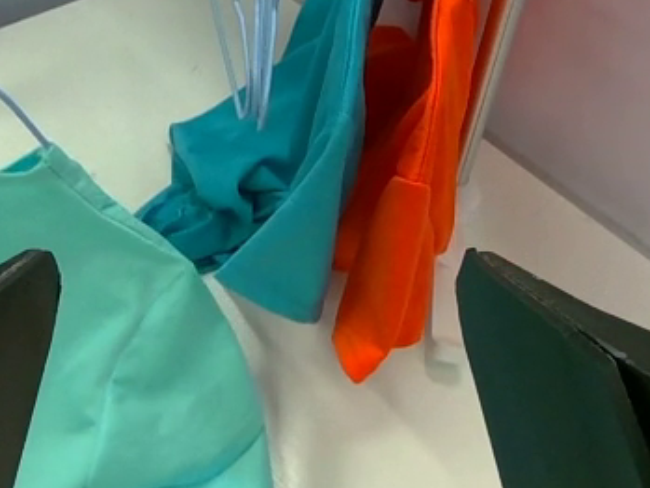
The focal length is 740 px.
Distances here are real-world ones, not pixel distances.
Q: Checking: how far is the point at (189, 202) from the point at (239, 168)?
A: 0.056 metres
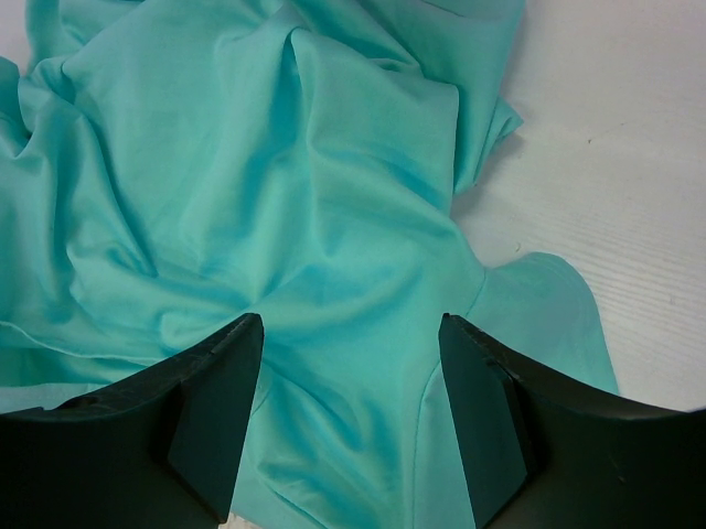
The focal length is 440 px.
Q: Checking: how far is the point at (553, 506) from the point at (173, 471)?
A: 0.065 metres
